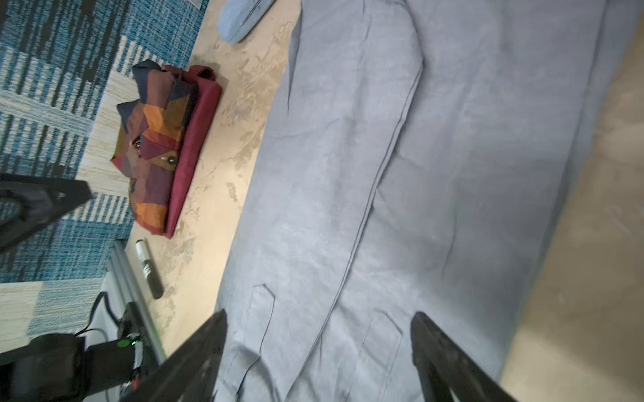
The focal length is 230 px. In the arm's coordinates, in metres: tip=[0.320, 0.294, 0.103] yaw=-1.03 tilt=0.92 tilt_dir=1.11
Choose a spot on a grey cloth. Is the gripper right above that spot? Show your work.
Grey cloth: at (432, 104)
Spot straight below the gripper: (382, 302)
Gap right in the image ≈ 0.048 m
Gap up in the image ≈ 0.133 m
Image right, in the arm's axes = (cos(yaw), sin(yaw)) = (cos(-1.03), sin(-1.03)) = (0.515, -0.857)
Image up, in the arm's axes = (-sin(yaw), cos(yaw)) = (0.857, 0.515)
Move = gap right × image right + gap up × image up = 0.048 × (0.515, -0.857) + 0.133 × (0.857, 0.515) = (0.139, 0.027) m
Goal = tip + move = (0.320, 0.294) + (0.139, 0.027) = (0.459, 0.321) m
Length of the move = √(0.139² + 0.027²) = 0.142 m
Lined up (within 0.02 m)? 0.142 ≥ 0.02, so no
